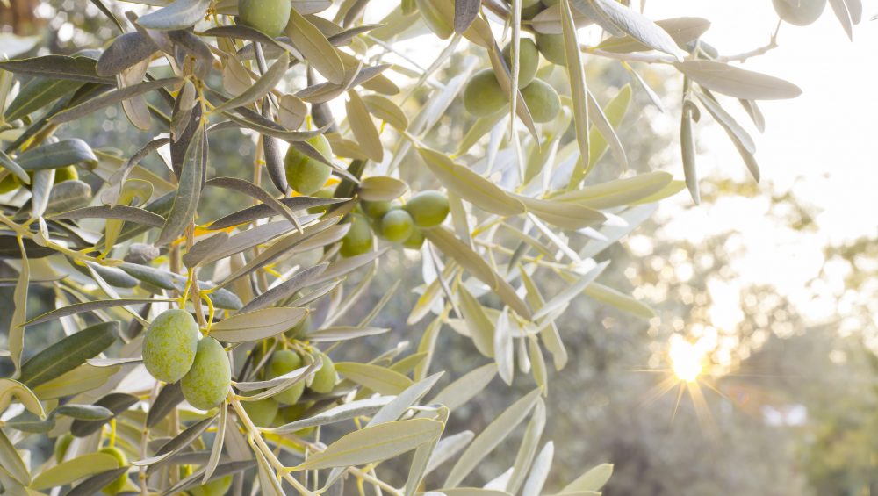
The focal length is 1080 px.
[request] how long is the cluster of olives @ x=394, y=222
Report lengths in cm.
[reply] Roughly 4.6 centimetres at its longest.
[request] how long is the narrow green leaf @ x=374, y=443
Report lengths in cm.
[reply] Roughly 4.9 centimetres at its longest.
[request] For a two-finger grasp, how wide is the dark green leaf @ x=68, y=354 in cm?
[reply] Around 1.1 centimetres across.
